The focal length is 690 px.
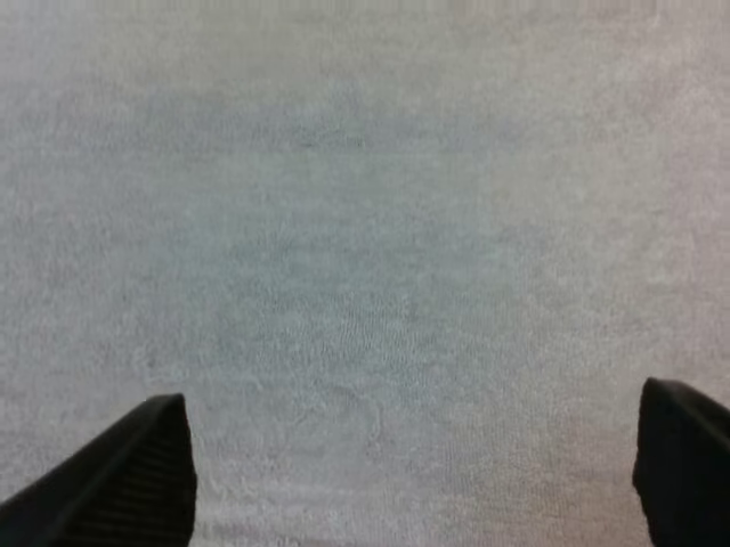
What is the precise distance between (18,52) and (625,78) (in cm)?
47.6

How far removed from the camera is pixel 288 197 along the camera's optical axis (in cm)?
48.5

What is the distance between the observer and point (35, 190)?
511 mm

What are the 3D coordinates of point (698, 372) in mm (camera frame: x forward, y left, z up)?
(406, -189, -51)

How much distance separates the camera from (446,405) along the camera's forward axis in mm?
412

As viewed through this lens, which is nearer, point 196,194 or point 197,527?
point 197,527

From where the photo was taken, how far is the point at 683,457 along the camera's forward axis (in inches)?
3.84

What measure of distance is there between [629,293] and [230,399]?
0.832 ft

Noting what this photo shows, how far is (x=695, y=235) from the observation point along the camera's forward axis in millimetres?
443

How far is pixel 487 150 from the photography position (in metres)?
0.485

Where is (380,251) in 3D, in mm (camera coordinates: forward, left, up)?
(460, -5, 22)

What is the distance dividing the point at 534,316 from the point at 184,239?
24.0 cm

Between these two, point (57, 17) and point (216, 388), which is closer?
point (216, 388)

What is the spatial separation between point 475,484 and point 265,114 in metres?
0.304

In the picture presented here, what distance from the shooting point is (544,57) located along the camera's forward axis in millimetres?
514

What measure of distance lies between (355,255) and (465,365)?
104 millimetres

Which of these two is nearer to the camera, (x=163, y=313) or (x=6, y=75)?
(x=163, y=313)

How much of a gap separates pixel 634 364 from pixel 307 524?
211 millimetres

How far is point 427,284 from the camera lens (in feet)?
1.465

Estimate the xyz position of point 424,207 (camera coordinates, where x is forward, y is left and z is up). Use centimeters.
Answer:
(47.1, -3.5, 5.2)

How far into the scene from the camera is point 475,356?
0.423 meters
